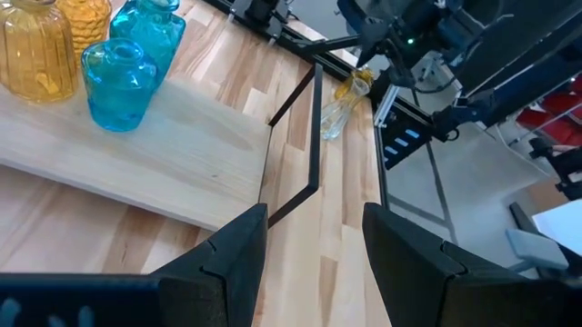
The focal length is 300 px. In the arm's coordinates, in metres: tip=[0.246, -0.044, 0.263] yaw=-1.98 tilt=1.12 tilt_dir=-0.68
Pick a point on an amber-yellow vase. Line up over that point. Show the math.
Amber-yellow vase: at (87, 13)
Spot straight below the gripper: below the image
Offset right in the image ≈ -0.182 m
Offset up in the image ≈ 0.267 m
Image right, in the arm's axes = (cos(yaw), sin(yaw)) = (cos(-1.98), sin(-1.98)) = (-0.398, -0.917)
Image up, in the arm's axes = (-sin(yaw), cos(yaw)) = (0.917, -0.398)
Move = offset right * image right + offset up * image up = -0.182 * (-0.398, -0.917) + 0.267 * (0.917, -0.398) = (0.317, 0.061) m
Goal = tip + move = (0.246, -0.044) + (0.317, 0.061) = (0.563, 0.017) m
Distance to move = sqrt(0.317^2 + 0.061^2) = 0.323 m
Lined up to begin with (within 0.02 m)? 0.323 >= 0.02, so no
